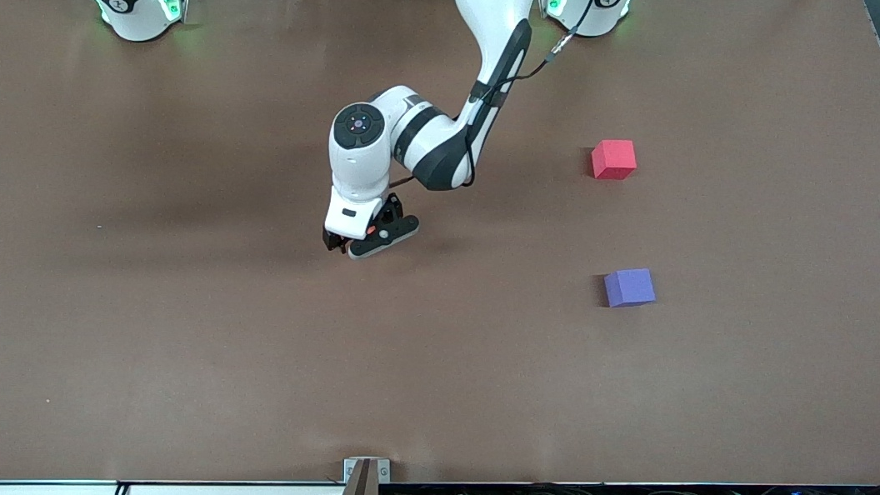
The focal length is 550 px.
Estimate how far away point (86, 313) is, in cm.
107.0
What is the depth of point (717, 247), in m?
1.097
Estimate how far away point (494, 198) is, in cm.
113.9
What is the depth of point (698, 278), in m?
1.075
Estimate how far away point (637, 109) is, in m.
1.205
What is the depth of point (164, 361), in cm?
103.5
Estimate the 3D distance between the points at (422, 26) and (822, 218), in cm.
92.4
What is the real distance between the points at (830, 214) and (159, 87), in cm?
144.4
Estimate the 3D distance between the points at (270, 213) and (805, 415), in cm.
105.1
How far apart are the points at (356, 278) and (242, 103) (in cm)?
47.7
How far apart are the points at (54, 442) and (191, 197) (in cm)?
51.3
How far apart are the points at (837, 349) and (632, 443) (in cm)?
43.6
